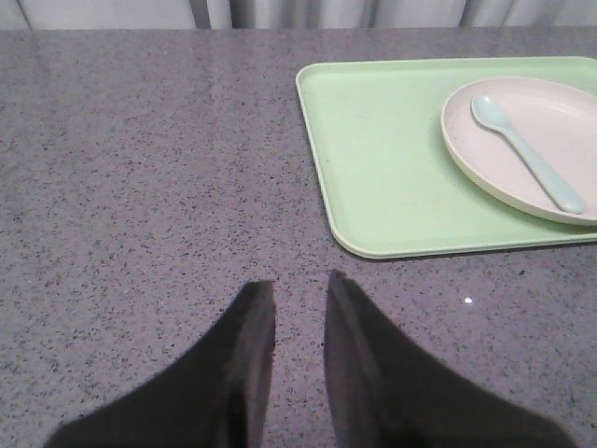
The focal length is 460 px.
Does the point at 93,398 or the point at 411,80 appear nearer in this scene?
the point at 93,398

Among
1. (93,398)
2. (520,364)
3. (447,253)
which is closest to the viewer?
(93,398)

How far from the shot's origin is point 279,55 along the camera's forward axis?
1.783 ft

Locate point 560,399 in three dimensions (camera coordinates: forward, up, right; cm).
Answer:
(28.2, -12.0, 16.0)

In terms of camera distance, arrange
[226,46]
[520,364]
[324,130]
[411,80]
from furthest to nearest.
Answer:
[226,46] > [411,80] > [324,130] > [520,364]

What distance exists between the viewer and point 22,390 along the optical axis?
0.270m

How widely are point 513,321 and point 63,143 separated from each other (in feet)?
1.307

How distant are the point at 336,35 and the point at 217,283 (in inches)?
15.31

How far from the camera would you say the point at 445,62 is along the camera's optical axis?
20.84 inches

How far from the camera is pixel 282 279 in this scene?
33.1cm

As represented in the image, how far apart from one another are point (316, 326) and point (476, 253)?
0.464 feet

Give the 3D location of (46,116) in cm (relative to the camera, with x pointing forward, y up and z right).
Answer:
(44.3, 8.4, -24.3)

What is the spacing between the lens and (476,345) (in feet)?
0.995

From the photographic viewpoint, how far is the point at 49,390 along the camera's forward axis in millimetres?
270

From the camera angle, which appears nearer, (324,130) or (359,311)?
(359,311)

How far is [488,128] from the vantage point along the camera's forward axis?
1.488 ft

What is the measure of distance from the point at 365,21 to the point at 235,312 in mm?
592

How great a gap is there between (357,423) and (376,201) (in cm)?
31.5

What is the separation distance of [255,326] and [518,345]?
10.64 inches

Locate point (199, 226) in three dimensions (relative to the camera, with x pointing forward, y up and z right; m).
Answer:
(0.361, -0.018, -0.079)

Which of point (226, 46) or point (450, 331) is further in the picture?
point (226, 46)

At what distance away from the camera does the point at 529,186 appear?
400mm

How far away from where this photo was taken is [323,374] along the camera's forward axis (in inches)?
11.24
